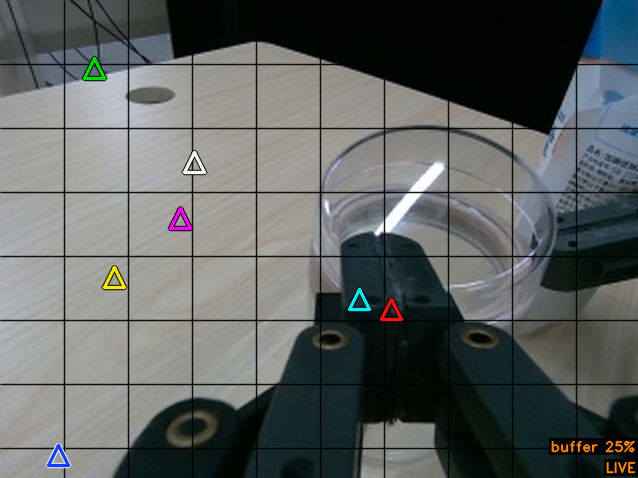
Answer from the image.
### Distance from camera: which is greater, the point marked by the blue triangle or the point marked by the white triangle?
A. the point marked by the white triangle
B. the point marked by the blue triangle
A

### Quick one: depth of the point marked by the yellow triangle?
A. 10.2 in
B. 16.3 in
A

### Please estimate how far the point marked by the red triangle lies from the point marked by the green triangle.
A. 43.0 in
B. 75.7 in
B

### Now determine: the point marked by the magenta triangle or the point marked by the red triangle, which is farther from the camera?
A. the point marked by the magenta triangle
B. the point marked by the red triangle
A

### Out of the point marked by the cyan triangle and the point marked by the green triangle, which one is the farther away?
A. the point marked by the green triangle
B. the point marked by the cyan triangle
A

